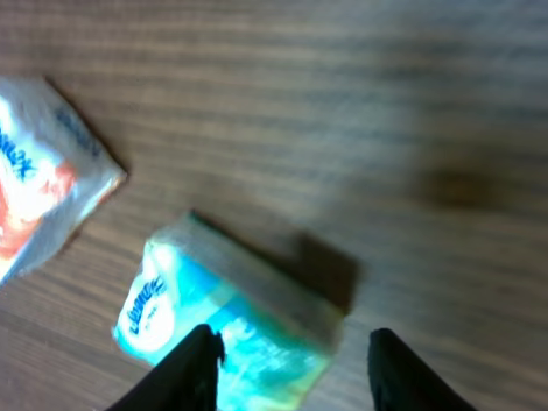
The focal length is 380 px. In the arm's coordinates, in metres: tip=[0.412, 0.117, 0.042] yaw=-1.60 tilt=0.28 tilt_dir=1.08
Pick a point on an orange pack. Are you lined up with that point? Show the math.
Orange pack: at (30, 172)
Where the gripper would land: (336, 264)
Offset right in the picture ≈ -0.099 m
Offset up in the picture ≈ 0.035 m
Picture right, in the arm's axes = (cos(yaw), sin(yaw)) = (cos(-1.60), sin(-1.60)) = (-0.029, -1.000)
Picture up, in the arm's axes = (-sin(yaw), cos(yaw)) = (1.000, -0.029)
Move = offset right × picture right + offset up × picture up = -0.099 × (-0.029, -1.000) + 0.035 × (1.000, -0.029) = (0.038, 0.098) m
Target = tip + move = (0.412, 0.117) + (0.038, 0.098) = (0.450, 0.215) m
Distance to move = √(0.038² + 0.098²) = 0.105 m
Lined up (within 0.02 m)? 0.105 ≥ 0.02, so no
